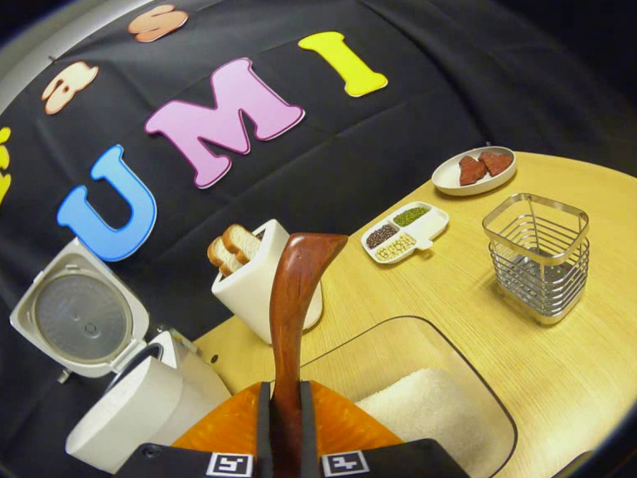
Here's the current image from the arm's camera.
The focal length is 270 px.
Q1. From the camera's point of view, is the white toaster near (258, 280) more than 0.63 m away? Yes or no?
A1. no

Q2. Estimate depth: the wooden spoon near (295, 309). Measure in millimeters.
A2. 108 mm

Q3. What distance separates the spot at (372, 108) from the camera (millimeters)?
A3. 677 mm

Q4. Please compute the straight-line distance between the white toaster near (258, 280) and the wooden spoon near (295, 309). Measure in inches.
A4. 11.3 in

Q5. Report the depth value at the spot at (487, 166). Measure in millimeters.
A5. 480 mm

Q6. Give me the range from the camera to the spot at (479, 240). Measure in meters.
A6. 0.370 m

